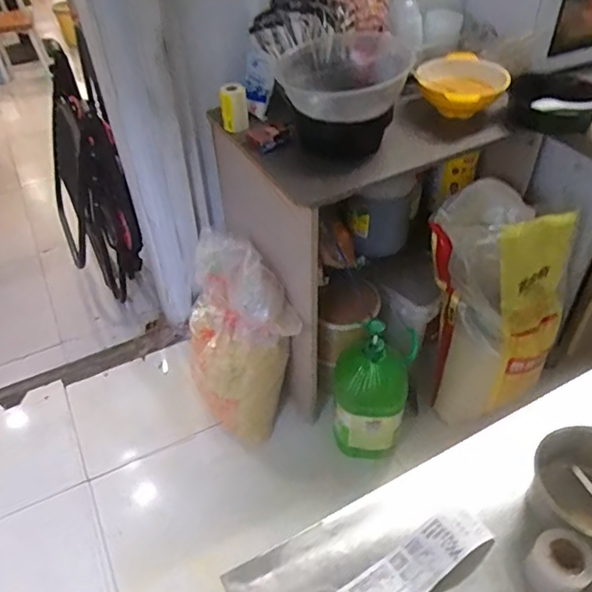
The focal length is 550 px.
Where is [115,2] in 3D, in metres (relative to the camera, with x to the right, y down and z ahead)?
(-0.392, -0.638, 1.196)

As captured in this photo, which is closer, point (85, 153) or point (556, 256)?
point (556, 256)

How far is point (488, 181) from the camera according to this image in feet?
4.63

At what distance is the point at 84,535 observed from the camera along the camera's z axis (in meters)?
1.45

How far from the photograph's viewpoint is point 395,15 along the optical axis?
1447mm

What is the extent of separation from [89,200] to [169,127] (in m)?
0.64

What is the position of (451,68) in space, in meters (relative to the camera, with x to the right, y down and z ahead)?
(0.381, -0.559, 1.349)

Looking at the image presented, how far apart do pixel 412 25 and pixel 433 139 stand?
15.04 inches

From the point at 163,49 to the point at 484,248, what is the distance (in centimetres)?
87.0

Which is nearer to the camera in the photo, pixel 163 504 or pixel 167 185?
pixel 163 504

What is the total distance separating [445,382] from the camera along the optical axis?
1.65 meters

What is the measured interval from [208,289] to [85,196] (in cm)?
78.1

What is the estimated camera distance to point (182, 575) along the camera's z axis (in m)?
1.36

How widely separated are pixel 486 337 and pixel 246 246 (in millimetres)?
687

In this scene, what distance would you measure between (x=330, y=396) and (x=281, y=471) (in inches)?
9.56

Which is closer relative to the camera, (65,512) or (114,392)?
(65,512)

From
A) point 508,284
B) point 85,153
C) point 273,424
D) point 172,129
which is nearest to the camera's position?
point 508,284

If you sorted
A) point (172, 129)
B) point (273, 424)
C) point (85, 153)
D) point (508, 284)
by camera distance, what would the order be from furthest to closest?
point (85, 153)
point (273, 424)
point (172, 129)
point (508, 284)

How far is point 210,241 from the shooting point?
1.44 m

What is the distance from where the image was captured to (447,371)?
164.5cm

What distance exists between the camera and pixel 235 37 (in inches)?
54.87

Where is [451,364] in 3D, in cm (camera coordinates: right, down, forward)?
(45.7, 20.3, 161.8)

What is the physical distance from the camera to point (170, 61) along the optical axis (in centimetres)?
130.3
